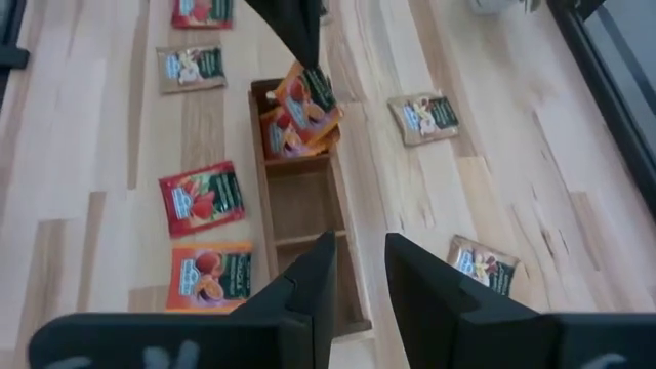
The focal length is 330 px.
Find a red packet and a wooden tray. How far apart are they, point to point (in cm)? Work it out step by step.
Red packet: pixel (201, 193), depth ≈ 34.2 cm
Wooden tray: pixel (301, 209), depth ≈ 34.7 cm
Gap across the image ≈ 10.4 cm
Depth gap = 34.7 - 34.2 = 0.5 cm
Distance = sqrt(gap across the image^2 + depth gap^2) = sqrt(10.4^2 + 0.5^2) = 10.4 cm
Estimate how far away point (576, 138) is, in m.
0.421
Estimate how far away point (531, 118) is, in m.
0.426
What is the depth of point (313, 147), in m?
0.318
